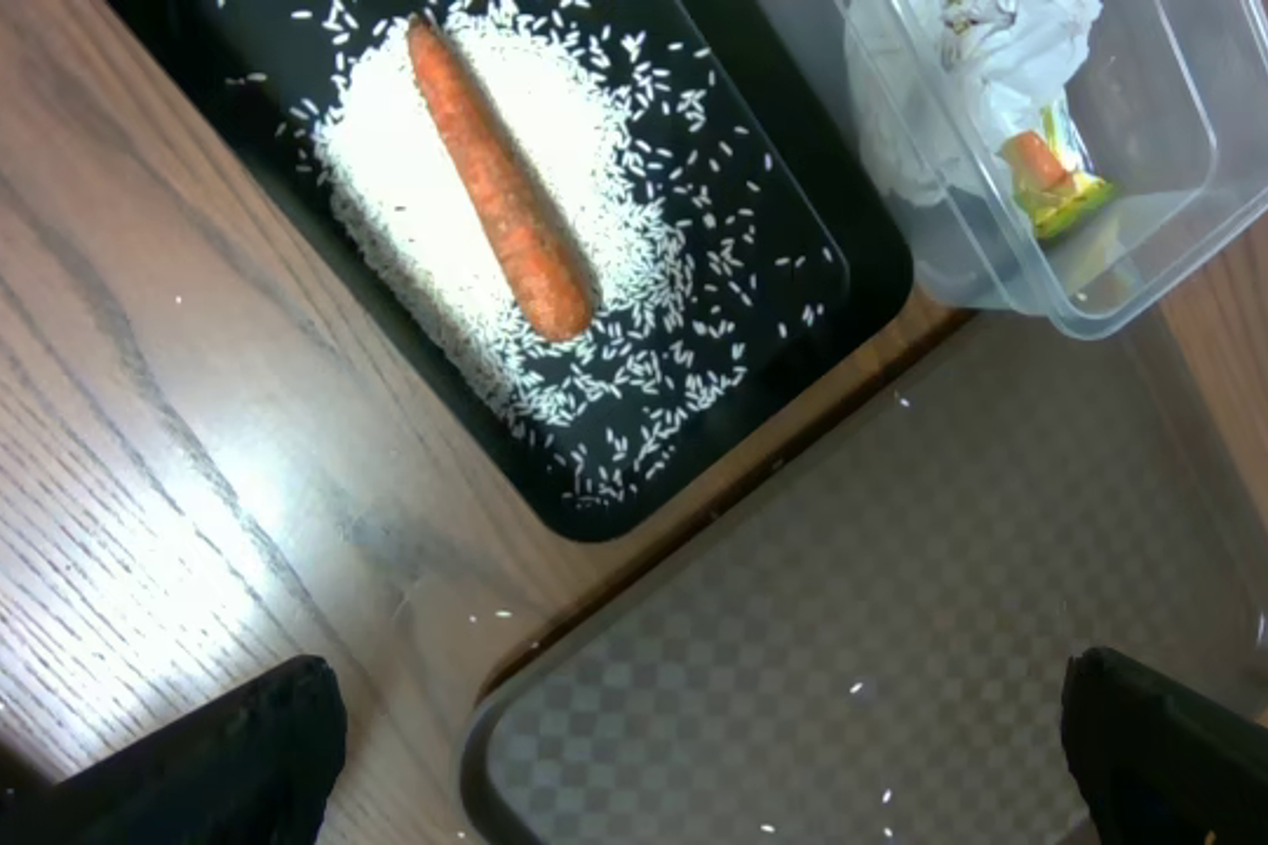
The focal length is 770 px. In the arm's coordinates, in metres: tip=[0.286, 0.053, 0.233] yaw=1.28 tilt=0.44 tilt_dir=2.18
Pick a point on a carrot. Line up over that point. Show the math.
Carrot: at (541, 261)
Going straight down, the gripper lands at: (536, 437)
Offset right in the picture ~ 0.001 m
Offset up in the picture ~ 0.071 m
Picture right, in the arm's axes = (cos(yaw), sin(yaw)) = (cos(1.28), sin(1.28)) = (0.287, 0.958)
Picture up, in the arm's axes = (-sin(yaw), cos(yaw)) = (-0.958, 0.287)
Move = offset right * picture right + offset up * picture up = 0.001 * (0.287, 0.958) + 0.071 * (-0.958, 0.287) = (-0.068, 0.021) m
New position = tip + move = (0.286, 0.053) + (-0.068, 0.021) = (0.218, 0.074) m
Distance to move = sqrt((-0.068)**2 + 0.021**2) = 0.071 m
Lined up before moving (within 0.02 m)? 0.071 >= 0.02, so no
